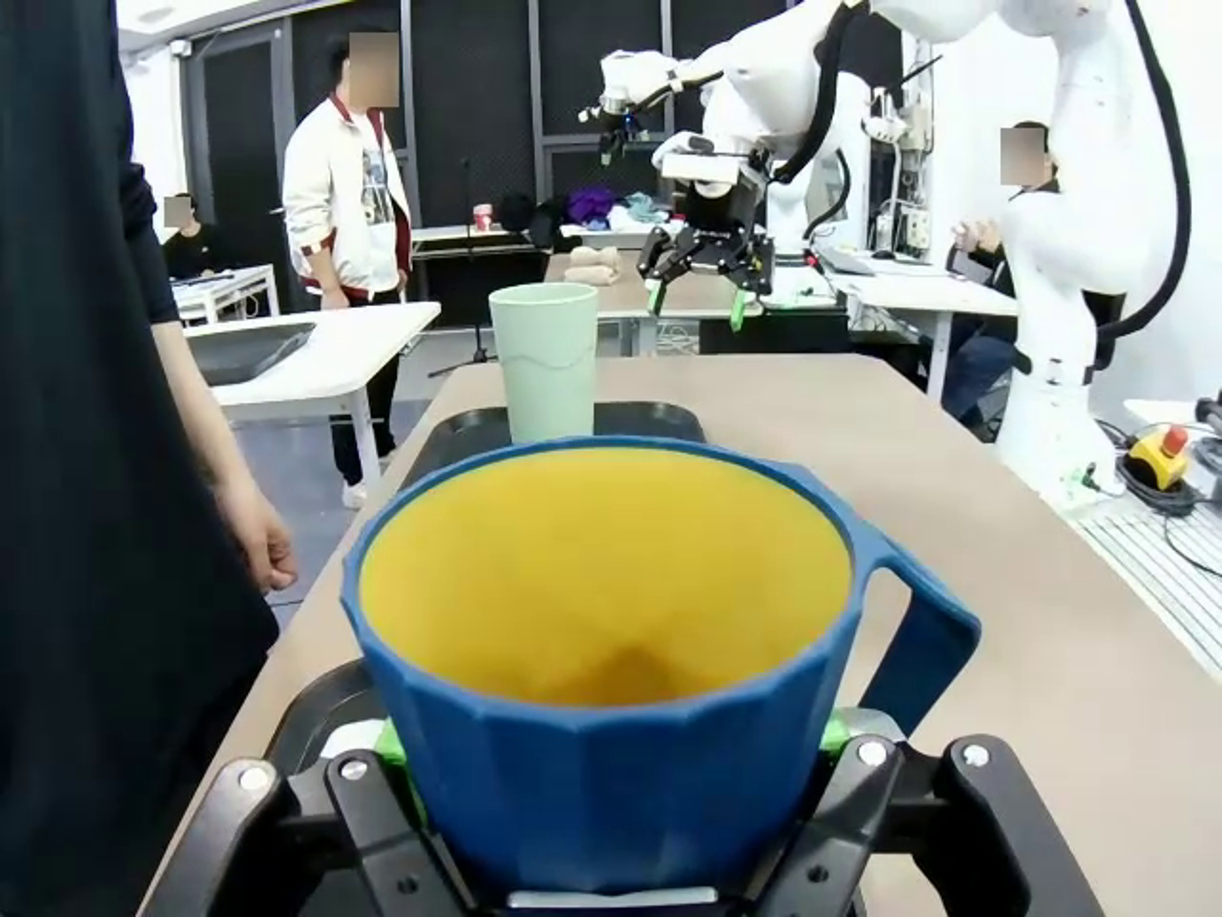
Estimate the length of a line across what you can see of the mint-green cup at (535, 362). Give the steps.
Physical size ≈ 7.4 cm
Edge pixels: (502, 367), (595, 354)
Size in pixels = √((595 − 502)² + (367 − 354)²) = 94 px
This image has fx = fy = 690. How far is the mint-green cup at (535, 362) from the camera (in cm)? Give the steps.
Depth = focal length × physical size ÷ size in pixels = 690 × 7.4 ÷ 94 = 54.3 cm
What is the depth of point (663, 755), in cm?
7.0
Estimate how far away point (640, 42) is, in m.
4.007
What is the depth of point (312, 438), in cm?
298.7
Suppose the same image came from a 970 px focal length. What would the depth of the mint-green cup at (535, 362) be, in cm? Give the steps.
Depth = focal length × physical size ÷ size in pixels = 970 × 7.4 ÷ 94 = 76.4 cm
